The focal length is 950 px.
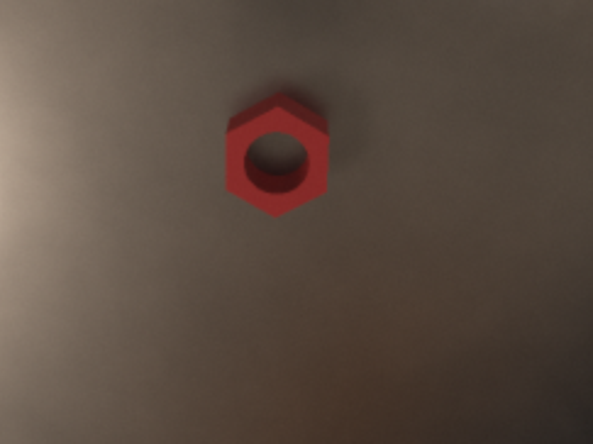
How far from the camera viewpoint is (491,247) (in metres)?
0.328

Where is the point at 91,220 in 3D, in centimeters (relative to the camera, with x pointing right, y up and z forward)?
(-7.1, 0.0, 32.5)

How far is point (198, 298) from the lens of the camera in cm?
33.6

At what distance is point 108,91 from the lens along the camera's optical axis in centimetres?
30.7

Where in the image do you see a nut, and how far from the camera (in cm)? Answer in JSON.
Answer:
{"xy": [264, 184], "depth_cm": 30.8}

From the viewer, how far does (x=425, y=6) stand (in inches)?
11.65

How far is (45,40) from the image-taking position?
11.81 inches

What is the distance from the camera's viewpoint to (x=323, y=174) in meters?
0.300

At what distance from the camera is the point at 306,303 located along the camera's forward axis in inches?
13.26

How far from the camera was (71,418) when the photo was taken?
35.6cm
